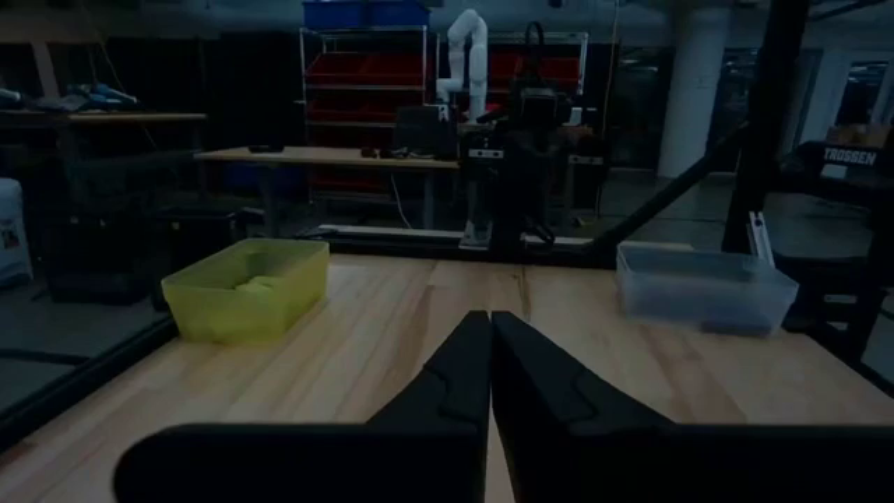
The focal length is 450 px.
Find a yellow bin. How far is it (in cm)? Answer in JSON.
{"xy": [240, 295], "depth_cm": 47.3}
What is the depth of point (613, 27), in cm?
408.1
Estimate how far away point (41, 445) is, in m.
0.343
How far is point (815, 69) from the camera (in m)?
4.302
